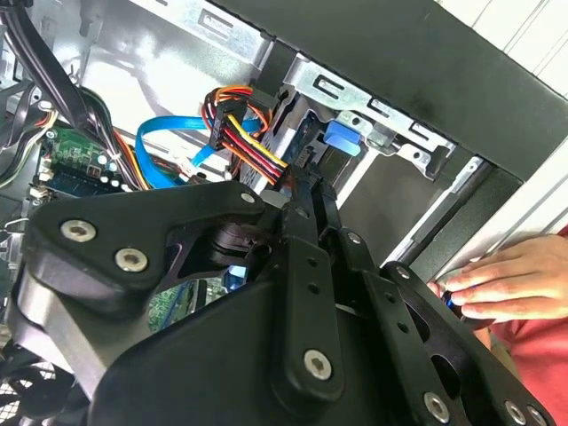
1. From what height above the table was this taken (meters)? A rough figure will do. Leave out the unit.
0.31
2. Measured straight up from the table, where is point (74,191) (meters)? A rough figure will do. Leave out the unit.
0.04
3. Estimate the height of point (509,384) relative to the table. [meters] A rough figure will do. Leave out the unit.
0.26
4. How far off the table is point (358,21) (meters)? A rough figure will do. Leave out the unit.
0.18
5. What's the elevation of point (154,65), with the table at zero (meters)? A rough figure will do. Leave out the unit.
0.00
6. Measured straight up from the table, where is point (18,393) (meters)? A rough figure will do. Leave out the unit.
0.10
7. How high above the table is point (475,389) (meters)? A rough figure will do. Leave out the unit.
0.27
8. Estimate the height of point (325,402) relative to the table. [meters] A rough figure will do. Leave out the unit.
0.28
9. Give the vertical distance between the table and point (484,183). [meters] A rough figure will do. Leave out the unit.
0.18
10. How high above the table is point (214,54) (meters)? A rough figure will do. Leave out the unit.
0.00
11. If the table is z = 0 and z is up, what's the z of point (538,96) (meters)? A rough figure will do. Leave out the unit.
0.18
